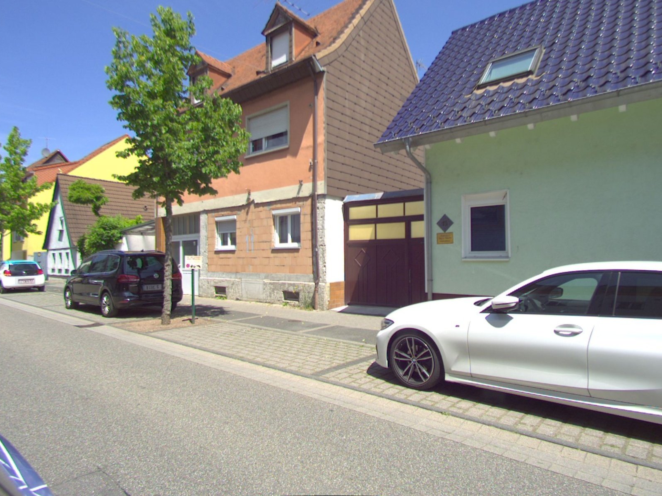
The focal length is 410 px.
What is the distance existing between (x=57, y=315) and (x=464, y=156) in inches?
438

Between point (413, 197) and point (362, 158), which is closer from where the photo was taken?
point (413, 197)

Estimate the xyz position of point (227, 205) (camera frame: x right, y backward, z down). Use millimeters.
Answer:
(-3678, -14708, -1475)

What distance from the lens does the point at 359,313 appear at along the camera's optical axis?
428 inches

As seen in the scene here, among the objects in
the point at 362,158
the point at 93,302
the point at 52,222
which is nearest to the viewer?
the point at 93,302

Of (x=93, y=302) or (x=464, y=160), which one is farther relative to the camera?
(x=93, y=302)

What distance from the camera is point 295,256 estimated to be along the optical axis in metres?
12.5

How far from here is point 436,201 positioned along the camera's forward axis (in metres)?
9.53

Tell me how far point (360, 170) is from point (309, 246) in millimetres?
2998

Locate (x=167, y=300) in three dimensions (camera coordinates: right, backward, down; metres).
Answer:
(-3.78, -9.57, 1.18)

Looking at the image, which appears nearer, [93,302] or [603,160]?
[603,160]

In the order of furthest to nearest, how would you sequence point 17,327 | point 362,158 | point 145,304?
point 362,158
point 145,304
point 17,327

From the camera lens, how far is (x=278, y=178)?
42.7 ft

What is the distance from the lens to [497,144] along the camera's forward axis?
8689mm

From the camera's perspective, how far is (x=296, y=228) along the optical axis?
13.1 m

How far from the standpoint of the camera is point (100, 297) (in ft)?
35.6

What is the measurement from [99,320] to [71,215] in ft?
64.1

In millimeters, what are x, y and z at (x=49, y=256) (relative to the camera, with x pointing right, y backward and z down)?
(-19284, -28410, 569)

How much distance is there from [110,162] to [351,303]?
3149 cm

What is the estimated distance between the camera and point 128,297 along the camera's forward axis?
34.0 ft

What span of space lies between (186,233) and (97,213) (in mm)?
9119

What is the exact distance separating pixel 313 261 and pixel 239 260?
3.47m

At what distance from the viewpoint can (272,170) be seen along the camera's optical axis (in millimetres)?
13210
